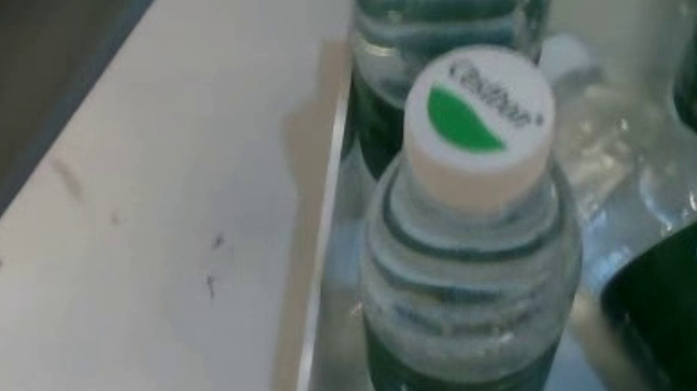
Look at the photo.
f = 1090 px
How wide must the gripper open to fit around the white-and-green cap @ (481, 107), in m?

0.031 m

